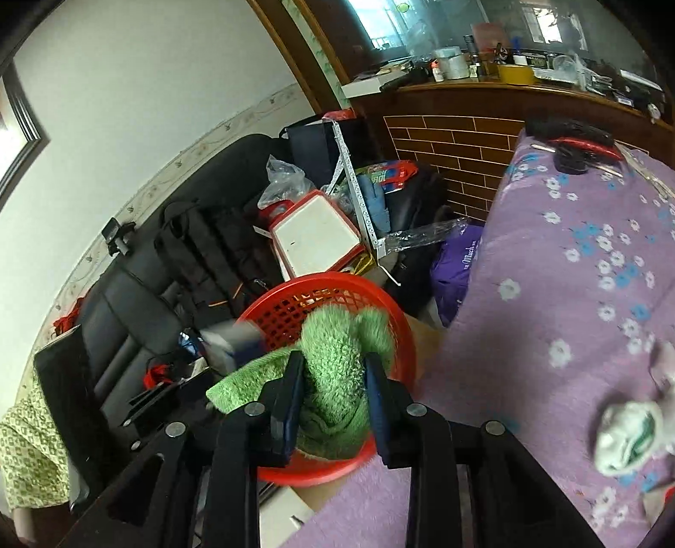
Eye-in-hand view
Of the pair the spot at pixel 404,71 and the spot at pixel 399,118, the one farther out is the spot at pixel 399,118.
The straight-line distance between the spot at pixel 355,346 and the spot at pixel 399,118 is 99.7 cm.
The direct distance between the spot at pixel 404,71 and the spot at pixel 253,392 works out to 102.9 cm.
